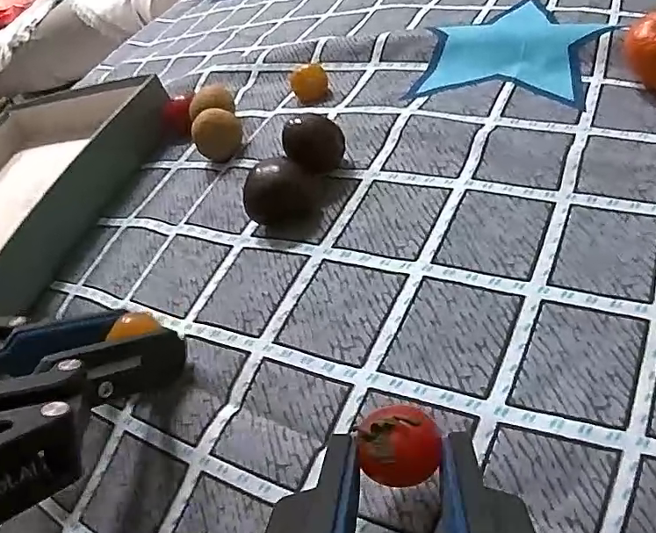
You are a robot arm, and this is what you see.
Estimate the distance from the camera to the surface at (349,500). (Unit: millimeters) Roughly is fine. Write numbers in words. ninety-one millimetres
Looking at this photo, what's the depth of the surface at (265,176) (millimeters)? Roughly is fine. Write numbers in words. two hundred eight millimetres
Depth-wise, how much farther is the surface at (211,65) than the surface at (442,386) (millimeters)? Roughly is fine. Write numbers in words. two hundred nineteen millimetres
